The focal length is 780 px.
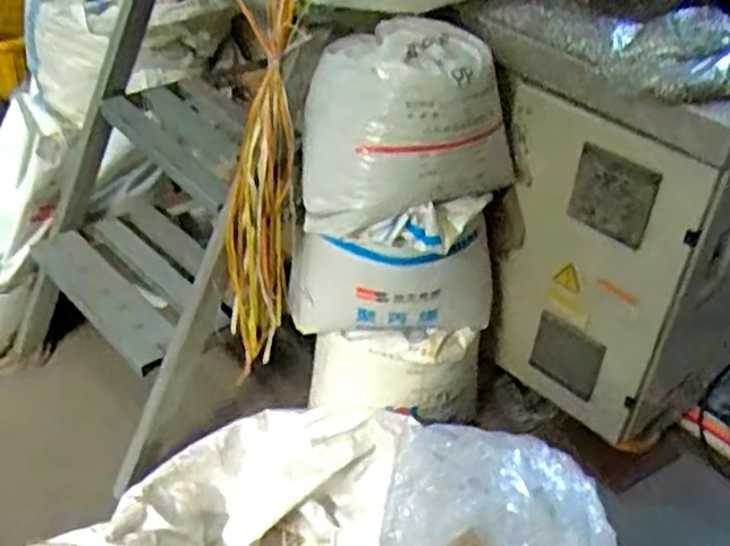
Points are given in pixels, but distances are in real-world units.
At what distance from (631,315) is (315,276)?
55.7 centimetres

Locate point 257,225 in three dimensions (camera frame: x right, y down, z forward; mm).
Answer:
(-179, -78, 1297)

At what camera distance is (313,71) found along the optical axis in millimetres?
1229

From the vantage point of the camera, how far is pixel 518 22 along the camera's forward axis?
1297mm

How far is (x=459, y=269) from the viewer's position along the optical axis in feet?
4.383

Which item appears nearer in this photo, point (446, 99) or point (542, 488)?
point (542, 488)

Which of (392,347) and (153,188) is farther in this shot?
(153,188)

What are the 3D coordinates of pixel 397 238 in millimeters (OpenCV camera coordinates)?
(51, -55, 1233)

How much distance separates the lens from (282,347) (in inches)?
57.57

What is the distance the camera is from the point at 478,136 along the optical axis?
124.1 cm

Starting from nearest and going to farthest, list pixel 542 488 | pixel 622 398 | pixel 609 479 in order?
pixel 542 488, pixel 622 398, pixel 609 479

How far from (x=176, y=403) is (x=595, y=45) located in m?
0.992

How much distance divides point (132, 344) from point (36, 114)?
0.597 metres

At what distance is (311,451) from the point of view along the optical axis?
141.9 centimetres

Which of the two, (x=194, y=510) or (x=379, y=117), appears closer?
(x=379, y=117)

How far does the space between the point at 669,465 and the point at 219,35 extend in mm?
1302

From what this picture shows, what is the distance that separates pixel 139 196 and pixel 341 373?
65.6 centimetres

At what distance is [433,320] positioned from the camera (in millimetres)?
1404

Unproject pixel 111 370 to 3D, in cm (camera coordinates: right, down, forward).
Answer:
(-55.9, 21.6, 172.1)

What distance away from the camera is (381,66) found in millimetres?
1176

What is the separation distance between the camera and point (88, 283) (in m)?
1.510

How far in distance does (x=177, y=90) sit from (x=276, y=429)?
0.761 meters

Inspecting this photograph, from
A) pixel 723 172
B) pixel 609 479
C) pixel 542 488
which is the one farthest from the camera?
pixel 609 479
